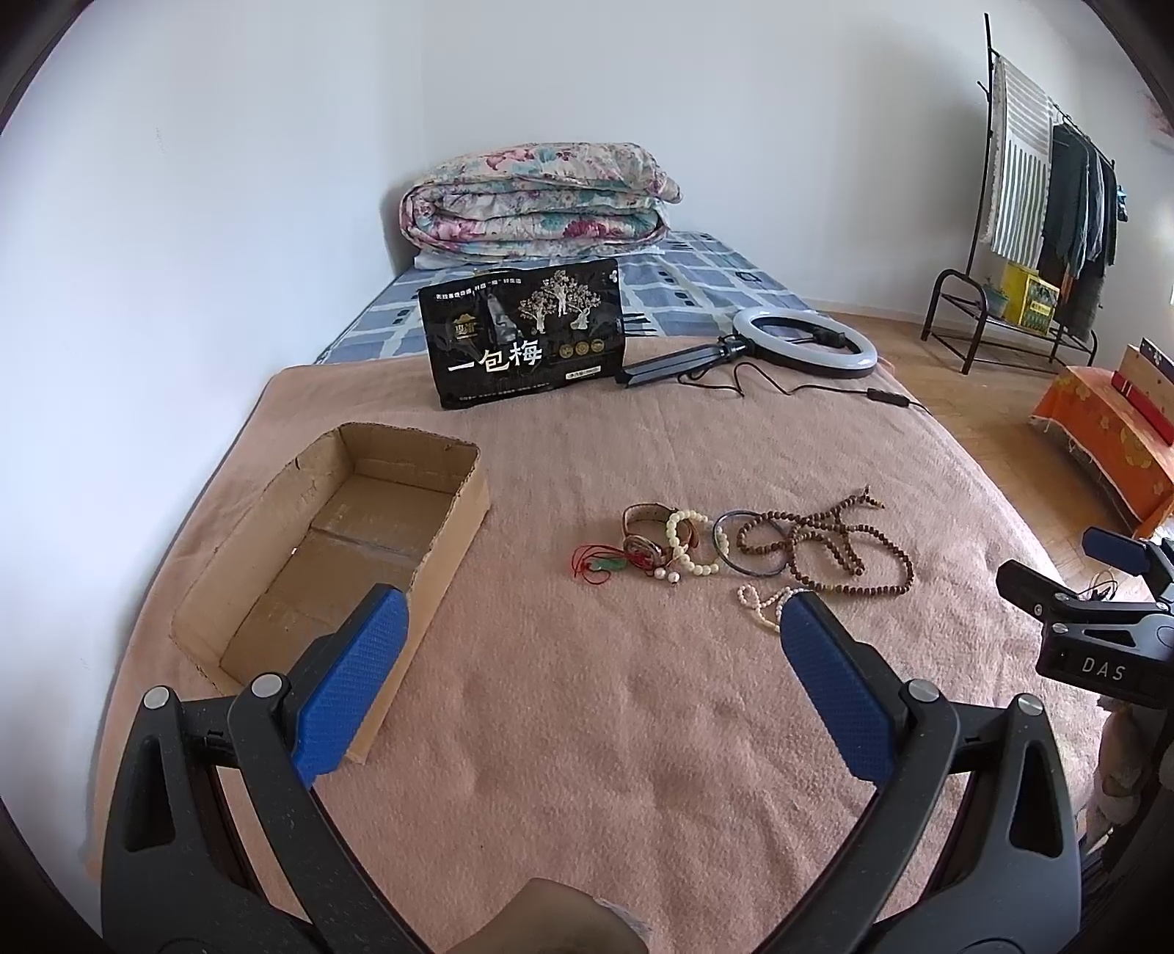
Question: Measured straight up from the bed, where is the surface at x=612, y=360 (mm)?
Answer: 23 millimetres.

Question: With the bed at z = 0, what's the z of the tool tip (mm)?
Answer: 170 millimetres.

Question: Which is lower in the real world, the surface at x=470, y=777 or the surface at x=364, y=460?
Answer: The surface at x=470, y=777.

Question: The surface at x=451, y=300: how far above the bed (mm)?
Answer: 124 millimetres.

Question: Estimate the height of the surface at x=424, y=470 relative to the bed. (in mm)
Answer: 27 millimetres.

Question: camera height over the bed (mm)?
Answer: 280 millimetres.

